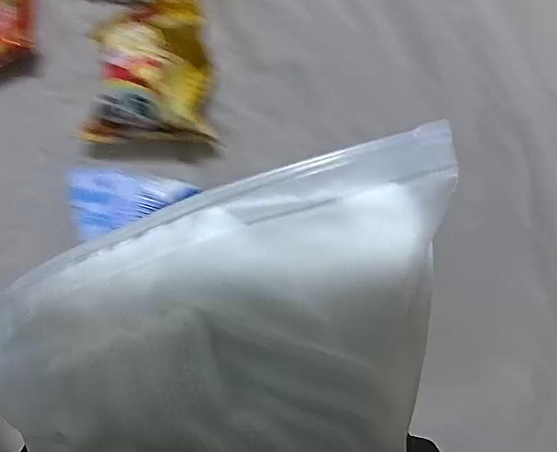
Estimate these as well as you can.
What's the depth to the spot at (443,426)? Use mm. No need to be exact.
217 millimetres
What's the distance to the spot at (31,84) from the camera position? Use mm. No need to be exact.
268 millimetres
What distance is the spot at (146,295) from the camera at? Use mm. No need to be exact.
67 millimetres
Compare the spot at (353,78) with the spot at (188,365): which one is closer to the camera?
the spot at (188,365)
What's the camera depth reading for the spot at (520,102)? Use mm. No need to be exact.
231 millimetres
